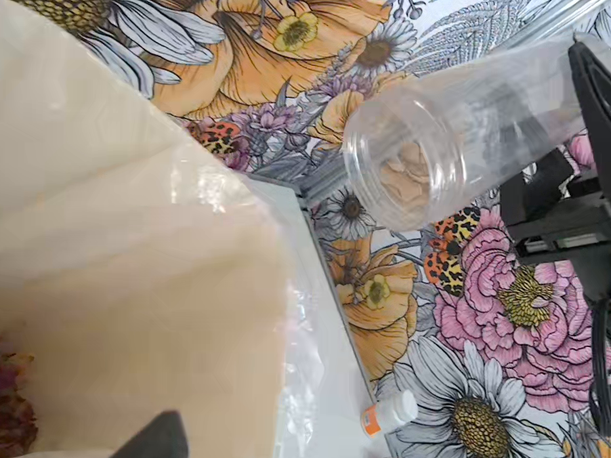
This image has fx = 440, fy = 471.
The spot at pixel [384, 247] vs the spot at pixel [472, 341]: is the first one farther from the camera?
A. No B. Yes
B.
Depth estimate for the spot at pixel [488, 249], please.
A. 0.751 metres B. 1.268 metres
A.
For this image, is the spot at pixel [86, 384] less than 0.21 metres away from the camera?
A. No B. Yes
A.
